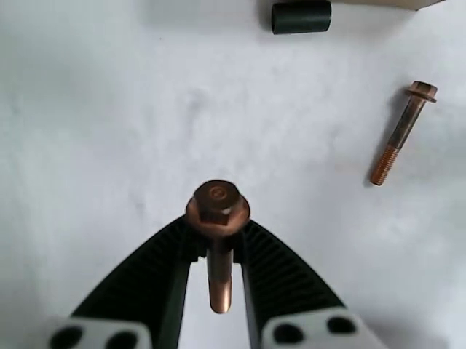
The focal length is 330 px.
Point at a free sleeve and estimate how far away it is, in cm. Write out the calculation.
Location: (302, 16)
Endpoints: (270, 18), (331, 15)
Size in pixels = √((331 - 270)² + (18 - 15)²) = 61 px
Real size ≈ 3.9 cm
Depth = focal length × real size / size in pixels = 330 × 3.9 / 61 = 21.1 cm
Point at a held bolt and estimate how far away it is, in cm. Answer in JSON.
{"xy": [217, 219], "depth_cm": 11.2}
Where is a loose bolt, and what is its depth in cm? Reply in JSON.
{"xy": [402, 132], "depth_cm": 23.5}
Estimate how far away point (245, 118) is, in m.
0.237
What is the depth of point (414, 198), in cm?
25.4
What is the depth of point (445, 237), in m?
0.262
